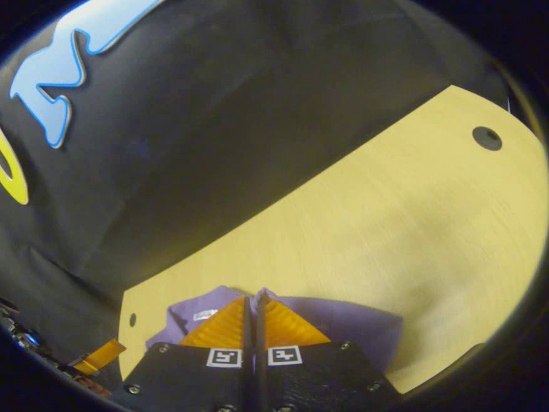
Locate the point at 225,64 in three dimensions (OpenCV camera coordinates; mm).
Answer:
(-49, -183, 170)

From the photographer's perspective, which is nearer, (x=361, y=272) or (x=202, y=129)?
(x=361, y=272)

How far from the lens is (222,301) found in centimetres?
23.5

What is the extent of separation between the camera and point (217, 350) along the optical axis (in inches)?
2.51

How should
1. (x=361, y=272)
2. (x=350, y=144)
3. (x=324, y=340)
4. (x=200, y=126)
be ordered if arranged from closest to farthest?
(x=324, y=340) < (x=361, y=272) < (x=200, y=126) < (x=350, y=144)

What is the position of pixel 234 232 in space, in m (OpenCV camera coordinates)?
(-0.070, 0.052, 0.344)

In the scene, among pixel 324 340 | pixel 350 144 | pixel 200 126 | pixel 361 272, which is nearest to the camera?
pixel 324 340

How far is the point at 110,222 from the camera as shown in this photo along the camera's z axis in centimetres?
30.3

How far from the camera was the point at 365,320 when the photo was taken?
14.0 centimetres

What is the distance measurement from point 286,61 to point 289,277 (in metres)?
0.29

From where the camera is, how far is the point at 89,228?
1.000ft

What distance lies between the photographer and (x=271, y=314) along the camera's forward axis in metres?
0.11

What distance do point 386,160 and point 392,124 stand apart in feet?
0.30

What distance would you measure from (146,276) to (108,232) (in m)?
0.21

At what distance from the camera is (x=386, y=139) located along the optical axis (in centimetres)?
25.7

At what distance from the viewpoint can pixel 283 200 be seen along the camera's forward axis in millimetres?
319

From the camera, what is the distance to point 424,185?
0.610 feet

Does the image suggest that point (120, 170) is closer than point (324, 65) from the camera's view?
No

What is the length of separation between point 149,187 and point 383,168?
1.117 feet

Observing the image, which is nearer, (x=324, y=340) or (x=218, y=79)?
(x=324, y=340)

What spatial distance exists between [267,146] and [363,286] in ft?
0.73

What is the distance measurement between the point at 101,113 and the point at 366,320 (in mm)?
404

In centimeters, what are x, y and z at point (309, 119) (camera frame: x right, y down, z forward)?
(4.9, -12.8, 24.2)
